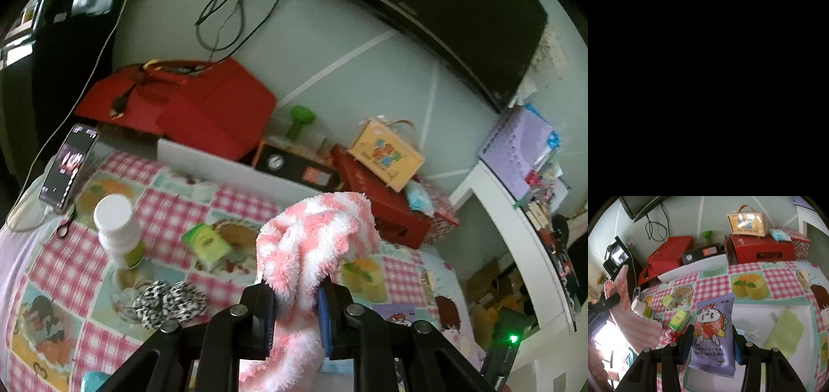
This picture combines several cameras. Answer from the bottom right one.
Measured from the camera, the pale blue face mask at column 746, row 334 is 18.6 centimetres away.
Measured from the camera, the white board at column 693, row 268 is 40.6 centimetres away.
Measured from the camera, the green cloth at column 785, row 332 is 14.8 centimetres away.
Measured from the camera, the spot at pixel column 641, row 281 is 56.2 centimetres away.
Measured from the camera, the spot at pixel column 775, row 308 is 18.8 centimetres away.
Measured from the camera, the spot at pixel column 742, row 368 is 14.7 centimetres away.
Relative to the spot at pixel column 763, row 355, the spot at pixel column 703, row 284 is further back by 26.1 centimetres.
The direct distance between the pale blue face mask at column 746, row 334 and the white board at column 693, row 268 works out to 35.3 centimetres.
